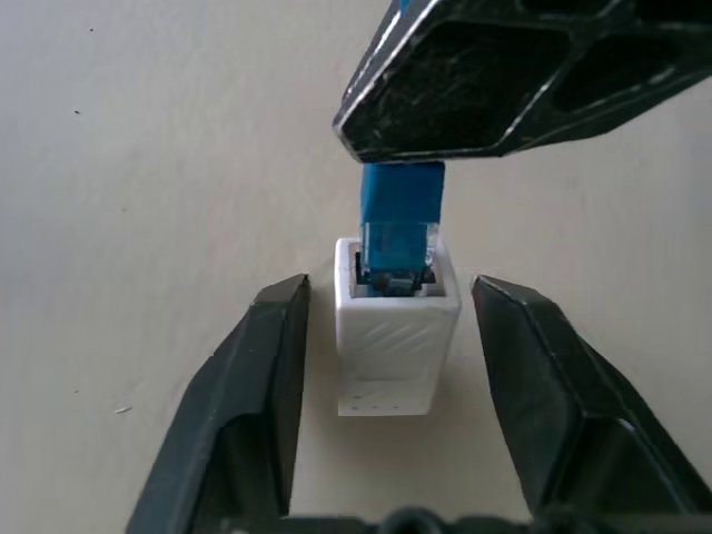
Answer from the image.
The spot at column 167, row 43: less than 70 mm from camera?
Answer: No.
Next: the spot at column 315, row 158 or the white coupler at column 397, row 335, which is closer to the camera?
Answer: white coupler at column 397, row 335
am i right that the spot at column 140, row 114 is further from camera than the spot at column 490, row 151
Answer: Yes.
The spot at column 467, row 382 is less than 60 mm from camera, true?
Answer: No.
Which of these is closer to the viewer: the spot at column 345, row 194 or the spot at column 384, row 238?
Answer: spot at column 384, row 238
Can you measure the spot at column 315, row 158 to the white coupler at column 397, row 335 (millimeters)? Just the number.
Answer: 55
